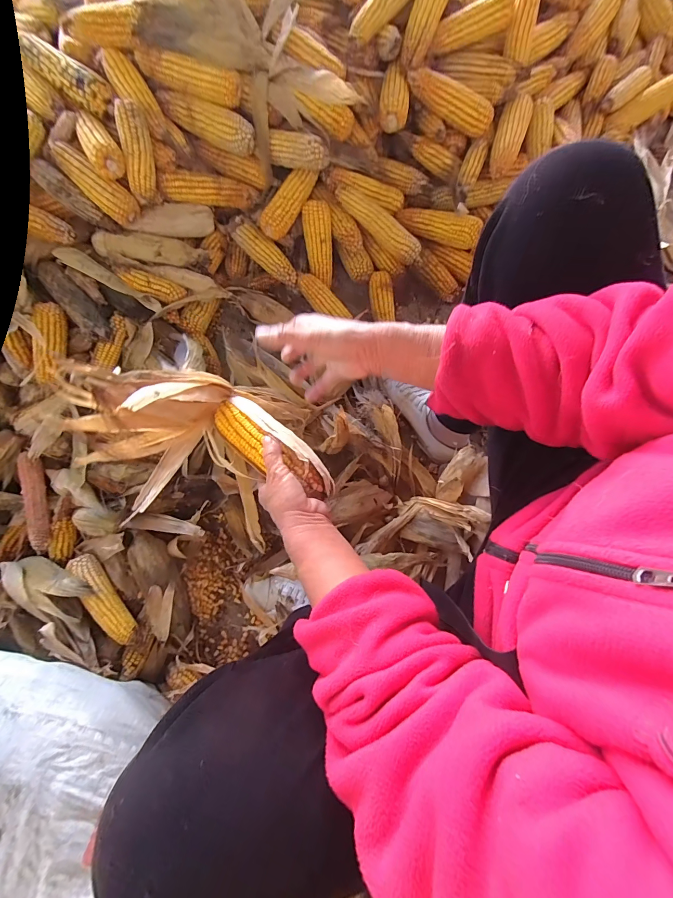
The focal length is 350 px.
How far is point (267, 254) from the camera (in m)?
0.693
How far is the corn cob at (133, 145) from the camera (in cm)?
58.6
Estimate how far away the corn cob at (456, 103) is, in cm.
65.5
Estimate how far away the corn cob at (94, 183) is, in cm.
59.4
